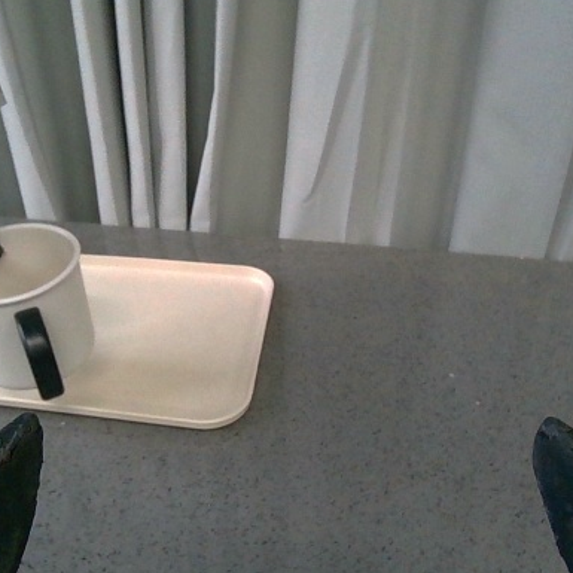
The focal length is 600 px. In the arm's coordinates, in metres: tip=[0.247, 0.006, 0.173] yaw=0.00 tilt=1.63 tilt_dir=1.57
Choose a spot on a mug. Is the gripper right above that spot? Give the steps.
Mug: at (20, 307)
Going straight down, the gripper lands: below the picture
Error right in the picture ≈ -0.159 m
Error up in the picture ≈ 0.276 m
Picture right, in the arm's axes = (cos(yaw), sin(yaw)) = (cos(0.00), sin(0.00)) = (1.000, 0.000)
Picture up, in the arm's axes = (-sin(yaw), cos(yaw)) = (0.000, 1.000)
Move = error right * picture right + error up * picture up = -0.159 * (1.000, 0.000) + 0.276 * (0.000, 1.000) = (-0.159, 0.276) m
Goal = tip + move = (0.247, 0.006) + (-0.159, 0.276) = (0.088, 0.282) m
Distance to move = sqrt((-0.159)^2 + 0.276^2) = 0.319 m
Lined up (within 0.02 m)? 0.319 >= 0.02, so no
